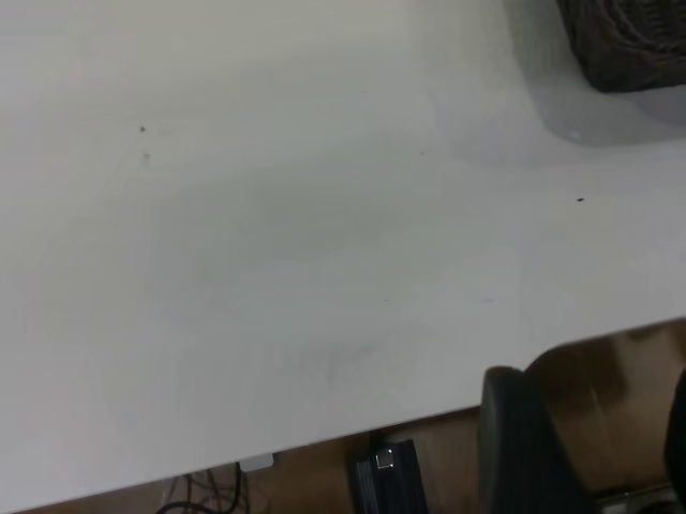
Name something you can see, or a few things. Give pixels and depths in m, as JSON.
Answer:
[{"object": "small black box", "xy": [388, 478], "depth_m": 1.080}, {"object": "brown floor", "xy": [601, 374], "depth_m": 1.162}]

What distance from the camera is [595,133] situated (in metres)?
0.448

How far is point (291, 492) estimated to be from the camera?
111.6cm

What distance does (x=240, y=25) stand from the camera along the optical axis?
1.550 ft

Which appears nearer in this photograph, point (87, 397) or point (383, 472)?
point (87, 397)

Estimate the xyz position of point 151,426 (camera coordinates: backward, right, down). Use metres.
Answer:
(-0.405, -0.121, 0.099)

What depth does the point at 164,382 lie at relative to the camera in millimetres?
411

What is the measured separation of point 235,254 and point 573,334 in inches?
8.75

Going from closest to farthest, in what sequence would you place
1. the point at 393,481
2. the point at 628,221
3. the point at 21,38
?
the point at 628,221 < the point at 21,38 < the point at 393,481

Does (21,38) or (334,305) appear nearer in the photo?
(334,305)

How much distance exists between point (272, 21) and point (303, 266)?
0.598 feet

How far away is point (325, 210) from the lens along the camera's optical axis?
0.437 metres

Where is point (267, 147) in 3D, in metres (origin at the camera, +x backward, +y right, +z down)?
(-0.449, -0.057, -0.081)

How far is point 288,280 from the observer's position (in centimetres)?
42.6

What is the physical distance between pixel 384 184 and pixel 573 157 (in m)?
0.129

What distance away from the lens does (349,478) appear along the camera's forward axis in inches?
43.97

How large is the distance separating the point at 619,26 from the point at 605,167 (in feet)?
0.345

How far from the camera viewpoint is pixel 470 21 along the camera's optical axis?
1.543ft
